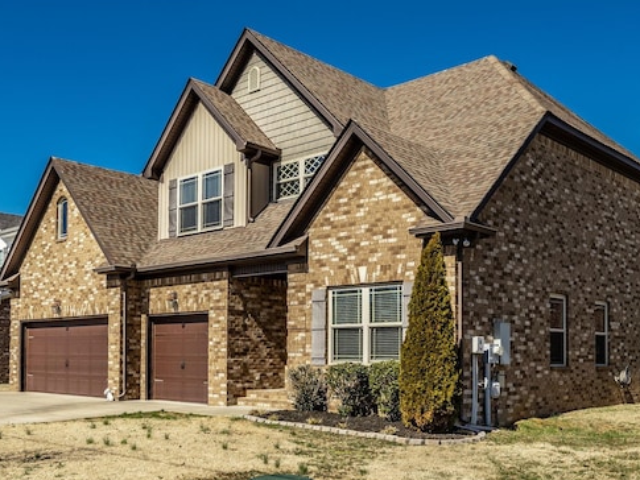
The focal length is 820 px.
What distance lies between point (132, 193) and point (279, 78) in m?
6.96

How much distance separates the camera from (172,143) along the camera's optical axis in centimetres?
2358

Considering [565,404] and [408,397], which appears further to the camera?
[565,404]

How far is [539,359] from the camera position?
54.5 ft

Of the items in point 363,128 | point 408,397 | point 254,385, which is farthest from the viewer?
point 254,385

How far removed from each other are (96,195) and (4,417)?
9051 mm

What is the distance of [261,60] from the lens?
22495mm

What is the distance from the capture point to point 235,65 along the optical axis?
2312 cm

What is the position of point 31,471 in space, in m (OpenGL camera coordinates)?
(-3.63, -2.91, -10.45)

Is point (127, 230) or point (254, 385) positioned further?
point (127, 230)

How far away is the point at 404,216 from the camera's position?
51.6 ft

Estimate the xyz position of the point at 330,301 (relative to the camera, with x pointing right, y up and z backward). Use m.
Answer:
(0.22, -1.28, -17.07)

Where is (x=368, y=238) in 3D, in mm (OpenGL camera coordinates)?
(980, 41, -16366)

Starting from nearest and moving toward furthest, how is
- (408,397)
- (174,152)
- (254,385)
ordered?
1. (408,397)
2. (254,385)
3. (174,152)

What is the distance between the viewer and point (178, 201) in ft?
76.8

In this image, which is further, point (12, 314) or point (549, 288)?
point (12, 314)

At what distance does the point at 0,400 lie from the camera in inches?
853

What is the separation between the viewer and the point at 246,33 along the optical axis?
2253 centimetres

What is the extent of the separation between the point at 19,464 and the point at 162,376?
10.8m

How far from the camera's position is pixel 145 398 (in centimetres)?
2192

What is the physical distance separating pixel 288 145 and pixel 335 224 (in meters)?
4.91

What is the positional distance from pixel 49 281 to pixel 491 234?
49.6 feet

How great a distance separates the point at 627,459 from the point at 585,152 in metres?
9.46
